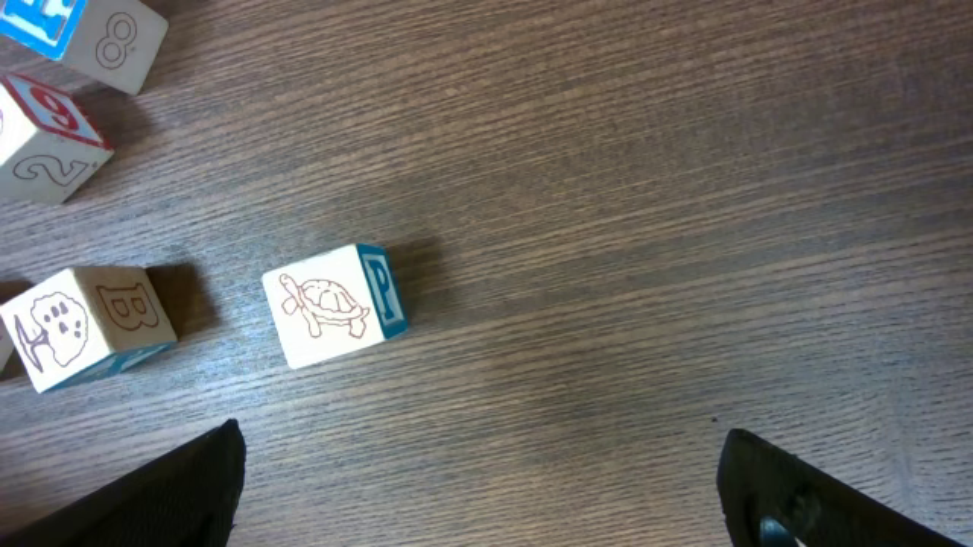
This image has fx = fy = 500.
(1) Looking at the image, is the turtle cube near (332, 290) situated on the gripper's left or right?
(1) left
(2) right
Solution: 1
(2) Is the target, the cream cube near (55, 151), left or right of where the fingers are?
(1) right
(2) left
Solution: 2
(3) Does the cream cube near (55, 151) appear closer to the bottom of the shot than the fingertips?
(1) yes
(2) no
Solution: 2
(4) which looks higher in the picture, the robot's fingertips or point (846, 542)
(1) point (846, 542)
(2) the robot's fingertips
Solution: 2
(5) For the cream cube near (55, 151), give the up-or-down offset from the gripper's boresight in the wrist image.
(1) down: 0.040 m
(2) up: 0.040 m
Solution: 2
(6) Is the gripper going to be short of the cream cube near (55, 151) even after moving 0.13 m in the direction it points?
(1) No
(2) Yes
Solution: 1
